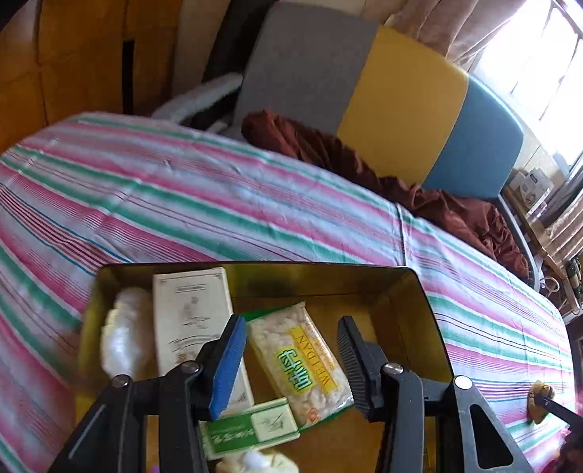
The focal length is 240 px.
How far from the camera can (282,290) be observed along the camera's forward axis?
8.19 inches

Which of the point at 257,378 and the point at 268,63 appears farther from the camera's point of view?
the point at 268,63

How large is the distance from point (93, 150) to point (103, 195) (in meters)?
0.141

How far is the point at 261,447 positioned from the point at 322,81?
887 millimetres

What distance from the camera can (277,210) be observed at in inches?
11.42

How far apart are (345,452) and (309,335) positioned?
0.110 m

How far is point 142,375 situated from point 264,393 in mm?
92

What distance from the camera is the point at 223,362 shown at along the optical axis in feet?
0.254

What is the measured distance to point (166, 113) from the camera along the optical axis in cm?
44.5

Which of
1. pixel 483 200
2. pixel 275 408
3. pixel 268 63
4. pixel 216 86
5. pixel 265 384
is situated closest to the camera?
pixel 275 408

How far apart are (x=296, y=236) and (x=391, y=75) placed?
734 millimetres

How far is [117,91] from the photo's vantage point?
2.120 ft

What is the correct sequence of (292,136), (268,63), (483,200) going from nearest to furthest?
(292,136)
(268,63)
(483,200)

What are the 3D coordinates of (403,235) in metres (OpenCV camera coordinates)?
(0.161, -0.004, 0.325)

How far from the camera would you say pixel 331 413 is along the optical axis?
14.4cm

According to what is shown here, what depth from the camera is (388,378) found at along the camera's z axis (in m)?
0.066

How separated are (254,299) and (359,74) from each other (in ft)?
2.596

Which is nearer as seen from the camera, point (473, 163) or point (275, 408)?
point (275, 408)

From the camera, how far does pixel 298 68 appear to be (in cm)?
68.1

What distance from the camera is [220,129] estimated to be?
2.635ft

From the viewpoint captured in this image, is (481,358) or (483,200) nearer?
(481,358)

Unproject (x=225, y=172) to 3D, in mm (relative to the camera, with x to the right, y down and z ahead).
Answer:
(-88, -87, 313)

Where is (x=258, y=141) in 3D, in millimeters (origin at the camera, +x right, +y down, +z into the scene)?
(-57, -165, 399)
